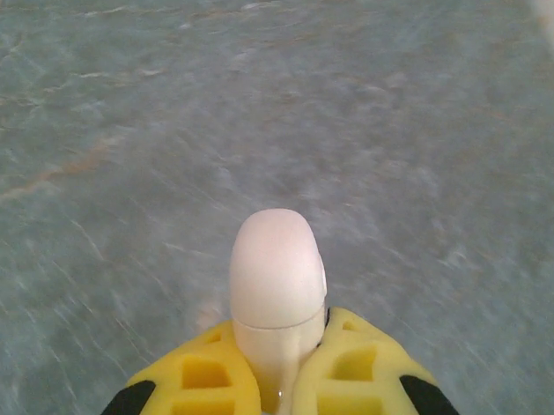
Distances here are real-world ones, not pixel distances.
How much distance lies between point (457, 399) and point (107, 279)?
24.3 cm

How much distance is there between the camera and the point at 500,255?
30.5 centimetres

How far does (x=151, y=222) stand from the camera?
0.579 feet

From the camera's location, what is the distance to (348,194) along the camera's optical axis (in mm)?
241

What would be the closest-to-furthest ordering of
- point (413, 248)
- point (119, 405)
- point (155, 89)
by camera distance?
1. point (119, 405)
2. point (155, 89)
3. point (413, 248)

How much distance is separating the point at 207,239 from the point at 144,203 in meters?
0.037

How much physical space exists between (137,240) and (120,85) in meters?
0.086

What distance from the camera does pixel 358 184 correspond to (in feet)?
0.815

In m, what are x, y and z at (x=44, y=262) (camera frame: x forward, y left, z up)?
(0.151, 0.103, -0.024)

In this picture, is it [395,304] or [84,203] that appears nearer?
[84,203]

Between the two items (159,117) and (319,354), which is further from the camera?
(159,117)

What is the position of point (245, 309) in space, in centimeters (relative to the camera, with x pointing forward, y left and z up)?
(6.9, 0.6, -2.0)

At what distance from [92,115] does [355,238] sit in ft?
0.566

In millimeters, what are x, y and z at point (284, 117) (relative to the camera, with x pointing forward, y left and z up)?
(233, -5, 60)

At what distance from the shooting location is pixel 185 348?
7.2 cm

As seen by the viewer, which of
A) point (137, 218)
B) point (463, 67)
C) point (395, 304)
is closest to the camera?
point (137, 218)

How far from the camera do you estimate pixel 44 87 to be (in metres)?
0.169

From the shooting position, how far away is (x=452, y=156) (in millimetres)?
309

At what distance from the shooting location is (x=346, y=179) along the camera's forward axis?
24.4 centimetres

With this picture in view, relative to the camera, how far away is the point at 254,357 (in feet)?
0.228

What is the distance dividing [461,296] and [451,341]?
3.7cm

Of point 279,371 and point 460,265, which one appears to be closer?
point 279,371

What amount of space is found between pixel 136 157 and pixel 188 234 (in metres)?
0.049
